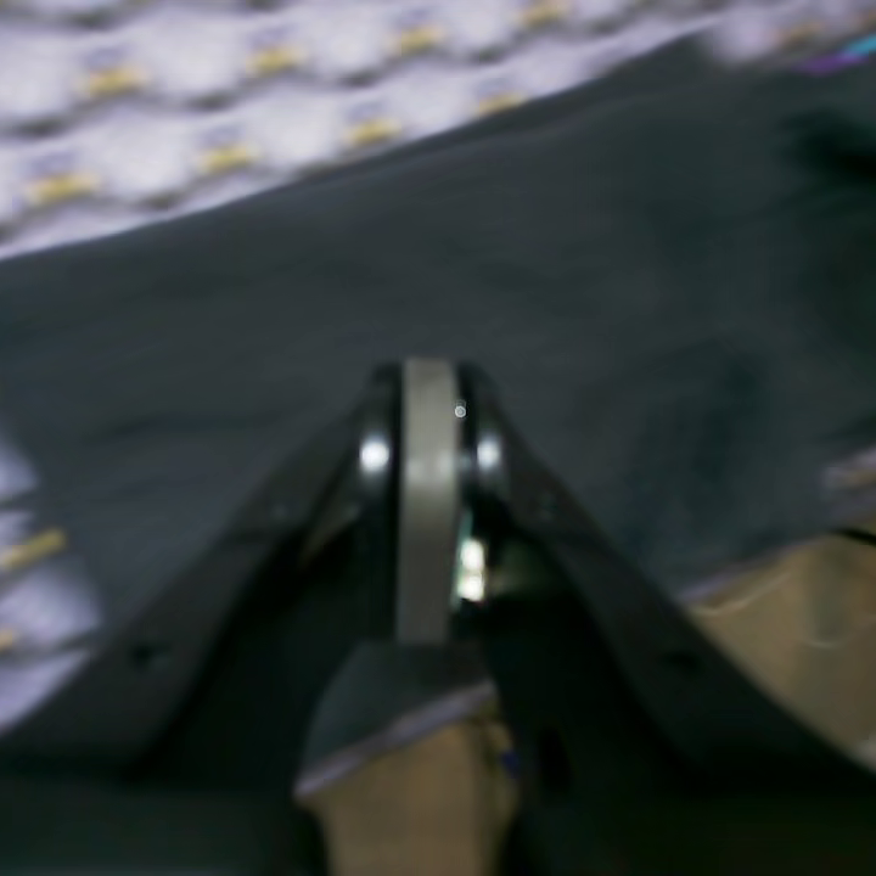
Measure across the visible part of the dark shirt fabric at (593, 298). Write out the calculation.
Actual size ≈ 14.2 cm
Endpoints: (532, 105), (685, 587)
Size in pixels = sqrt((685 - 532)^2 + (587 - 105)^2) = 506 px
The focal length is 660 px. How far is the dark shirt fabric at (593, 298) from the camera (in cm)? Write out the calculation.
Depth = focal length * actual size / size in pixels = 660 * 14.2 / 506 = 18.5 cm
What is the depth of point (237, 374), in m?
0.151
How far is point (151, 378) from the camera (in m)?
0.146
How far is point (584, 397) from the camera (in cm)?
18.8
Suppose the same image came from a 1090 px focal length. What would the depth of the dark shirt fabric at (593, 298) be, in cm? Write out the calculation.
Depth = focal length * actual size / size in pixels = 1090 * 14.2 / 506 = 30.6 cm
